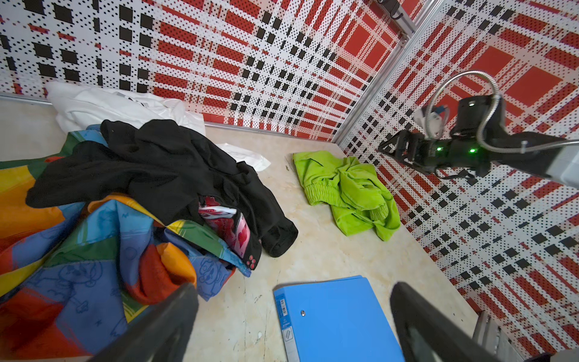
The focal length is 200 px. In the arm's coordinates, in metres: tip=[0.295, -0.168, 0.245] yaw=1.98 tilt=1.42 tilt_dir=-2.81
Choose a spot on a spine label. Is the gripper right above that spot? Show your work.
Spine label: pixel (284, 308)
Going straight down, the gripper lands: below the picture
Gap right in the picture ≈ 0.095 m
Gap up in the picture ≈ 0.096 m
Picture right, in the arm's axes = (cos(yaw), sin(yaw)) = (cos(1.98), sin(1.98)) = (-0.398, 0.917)
Picture up, in the arm's axes = (-sin(yaw), cos(yaw)) = (-0.917, -0.398)
Move = gap right × picture right + gap up × picture up = 0.095 × (-0.398, 0.917) + 0.096 × (-0.917, -0.398) = (-0.126, 0.049) m
Target = tip + move = (0.295, -0.168) + (-0.126, 0.049) = (0.169, -0.119) m
Length of the move = √((-0.126)² + 0.049²) = 0.135 m
Lined up (within 0.02 m)? 0.135 ≥ 0.02, so no
